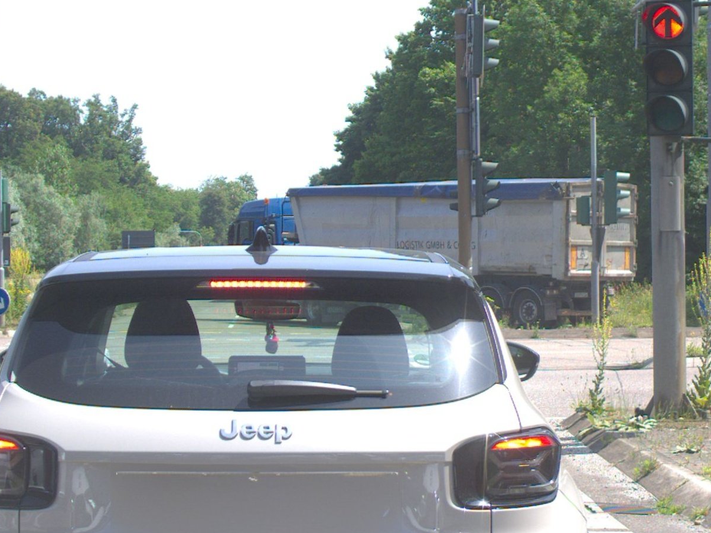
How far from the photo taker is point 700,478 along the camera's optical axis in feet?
42.5

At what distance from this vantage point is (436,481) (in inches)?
194

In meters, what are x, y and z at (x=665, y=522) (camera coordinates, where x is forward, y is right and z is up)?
(11.79, 1.81, -1.48)

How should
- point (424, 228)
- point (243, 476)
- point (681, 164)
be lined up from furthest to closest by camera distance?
point (681, 164) → point (424, 228) → point (243, 476)

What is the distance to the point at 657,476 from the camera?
13707mm

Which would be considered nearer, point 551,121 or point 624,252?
point 624,252

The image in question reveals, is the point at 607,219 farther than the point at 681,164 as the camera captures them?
No

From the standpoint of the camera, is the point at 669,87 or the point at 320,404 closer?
the point at 320,404

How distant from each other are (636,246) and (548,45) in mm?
21634

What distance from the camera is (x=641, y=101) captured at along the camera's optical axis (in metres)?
64.1

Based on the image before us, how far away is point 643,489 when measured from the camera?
44.4ft

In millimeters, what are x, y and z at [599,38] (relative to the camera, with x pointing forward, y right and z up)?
(72962, 8784, 8143)

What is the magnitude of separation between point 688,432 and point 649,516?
397cm

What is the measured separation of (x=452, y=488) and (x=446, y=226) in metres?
47.2

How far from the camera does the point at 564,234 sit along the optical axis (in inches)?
1935

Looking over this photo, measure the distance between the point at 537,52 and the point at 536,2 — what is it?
11.8ft

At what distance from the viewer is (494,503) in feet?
16.4

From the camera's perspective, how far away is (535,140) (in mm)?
70009

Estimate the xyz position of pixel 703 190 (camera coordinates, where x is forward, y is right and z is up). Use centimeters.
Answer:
(6409, 1102, 239)

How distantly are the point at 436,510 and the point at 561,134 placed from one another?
6458cm

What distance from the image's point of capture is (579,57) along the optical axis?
69688mm

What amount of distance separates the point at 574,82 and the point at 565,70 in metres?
1.77

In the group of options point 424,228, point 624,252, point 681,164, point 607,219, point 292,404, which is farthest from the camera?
point 681,164
